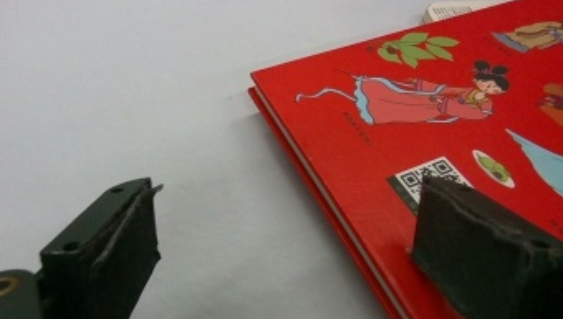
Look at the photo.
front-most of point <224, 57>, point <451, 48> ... Point <451, 48>.
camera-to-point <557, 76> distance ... 164 mm.
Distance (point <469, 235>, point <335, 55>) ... 116 mm.
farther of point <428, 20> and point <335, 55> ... Point <428, 20>.
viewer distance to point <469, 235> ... 75 mm.
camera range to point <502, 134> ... 142 mm.
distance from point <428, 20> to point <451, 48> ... 56 mm.
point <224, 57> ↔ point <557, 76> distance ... 159 mm.
